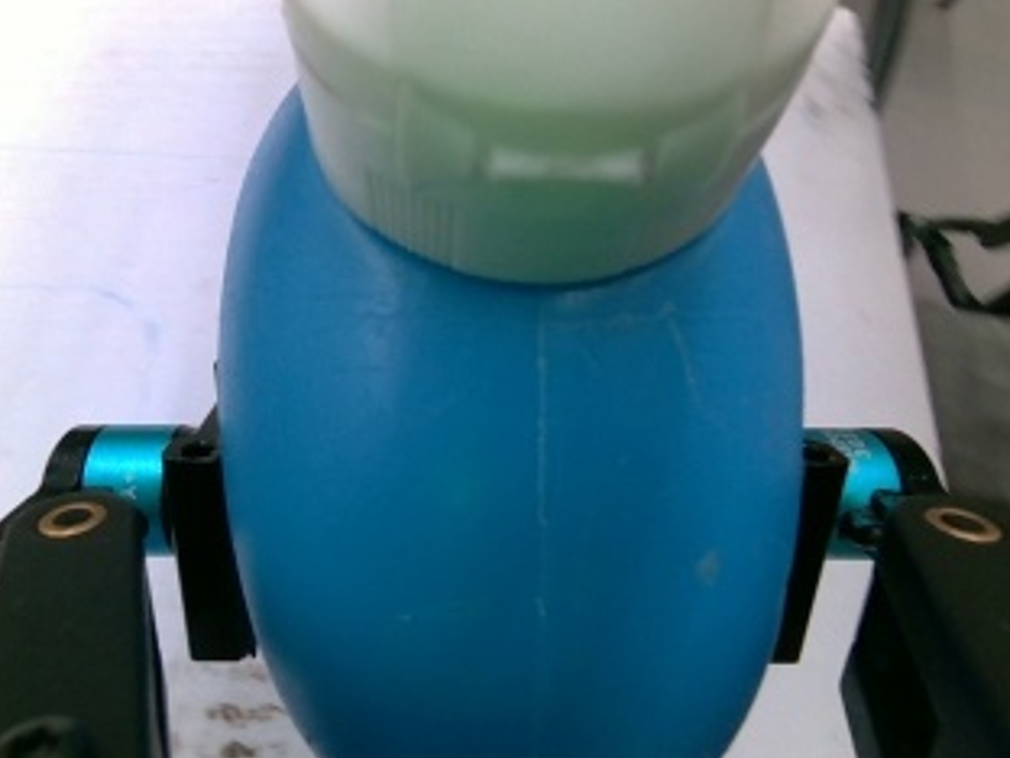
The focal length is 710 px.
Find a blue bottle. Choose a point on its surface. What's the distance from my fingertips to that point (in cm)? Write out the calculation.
Where the fingertips would meet: pixel (470, 394), depth: about 11.2 cm
Blue bottle: pixel (509, 448), depth: about 6.5 cm
Ahead = object depth - fingertip depth = 6.5 - 11.2 = -4.7 cm
Right of the fingertips: about 0.0 cm
Down from the fingertips: about 0.4 cm
Distance = sqrt(ahead^2 + right^2 + down^2) = sqrt((-4.7)^2 + 0.0^2 + 0.4^2) = 4.7 cm
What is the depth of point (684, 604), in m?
0.068
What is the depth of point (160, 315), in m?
0.288
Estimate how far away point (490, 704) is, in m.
0.069
